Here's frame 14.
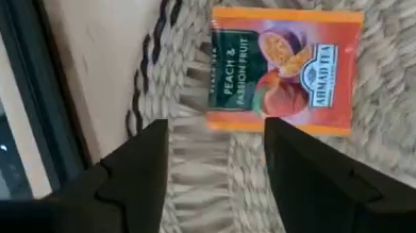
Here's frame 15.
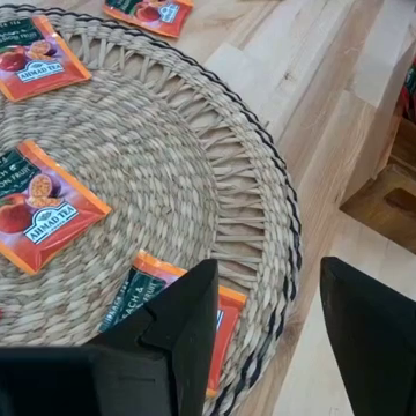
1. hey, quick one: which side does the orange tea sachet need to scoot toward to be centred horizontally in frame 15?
right
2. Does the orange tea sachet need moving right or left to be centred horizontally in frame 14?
left
